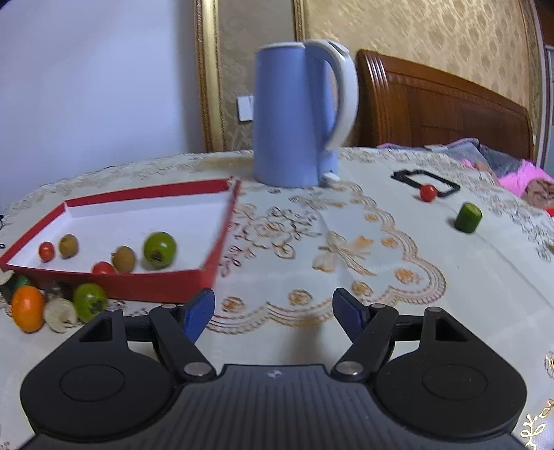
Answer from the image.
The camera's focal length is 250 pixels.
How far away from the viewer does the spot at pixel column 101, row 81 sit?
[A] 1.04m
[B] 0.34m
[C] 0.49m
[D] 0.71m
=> D
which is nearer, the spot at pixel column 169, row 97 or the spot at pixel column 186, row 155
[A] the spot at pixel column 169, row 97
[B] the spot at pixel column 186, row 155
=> B
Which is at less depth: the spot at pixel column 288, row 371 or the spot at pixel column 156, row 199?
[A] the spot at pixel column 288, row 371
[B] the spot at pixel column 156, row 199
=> A
